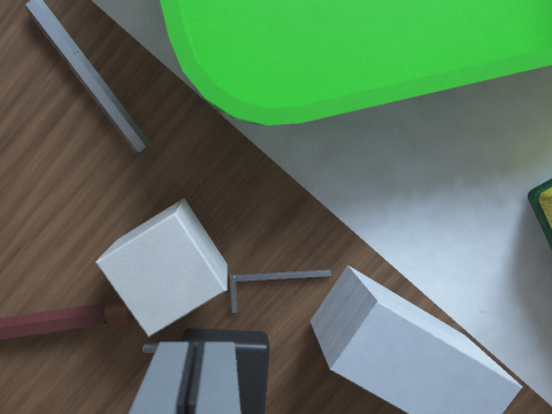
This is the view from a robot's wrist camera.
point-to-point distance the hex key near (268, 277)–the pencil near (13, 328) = 4.0 in
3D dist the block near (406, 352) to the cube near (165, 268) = 3.4 in
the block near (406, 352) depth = 6.3 in
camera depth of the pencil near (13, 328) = 7.0 in
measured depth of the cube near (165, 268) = 6.1 in
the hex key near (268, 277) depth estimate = 7.5 in
